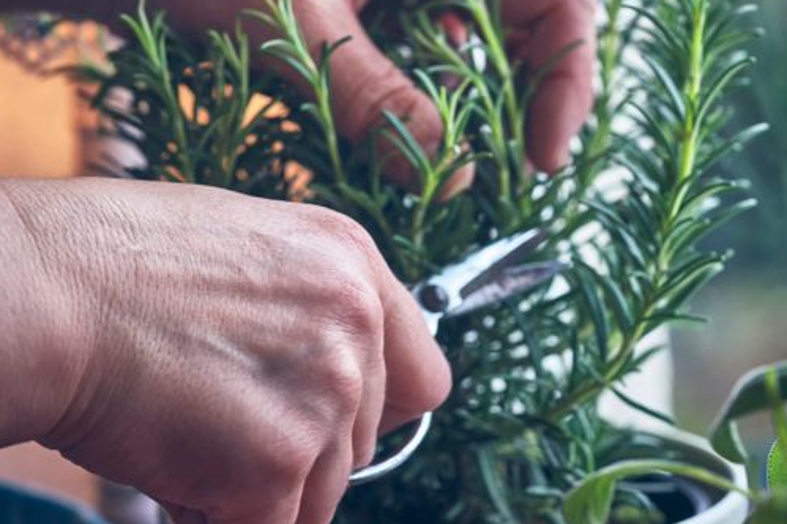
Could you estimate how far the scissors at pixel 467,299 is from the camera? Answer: About 21.9 in.
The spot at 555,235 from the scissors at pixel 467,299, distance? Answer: About 1.7 in.
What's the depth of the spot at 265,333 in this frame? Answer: The spot at 265,333 sits about 20.0 in away.
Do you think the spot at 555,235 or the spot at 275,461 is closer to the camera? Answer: The spot at 275,461, by the look of it.
